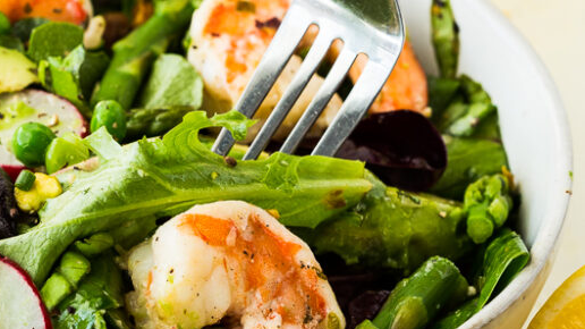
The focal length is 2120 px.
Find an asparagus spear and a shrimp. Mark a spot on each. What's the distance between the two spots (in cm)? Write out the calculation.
Asparagus spear: at (413, 224), depth ≈ 45.0 cm
Shrimp: at (254, 28), depth ≈ 48.0 cm
Gap in the image plane ≈ 5.2 cm
Depth gap = 48.0 - 45.0 = 3.0 cm
Total distance = sqrt(gap in the image plane^2 + depth gap^2) = sqrt(5.2^2 + 3.0^2) = 6.0 cm
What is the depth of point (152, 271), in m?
0.42
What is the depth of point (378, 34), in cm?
46.2
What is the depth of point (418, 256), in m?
0.45
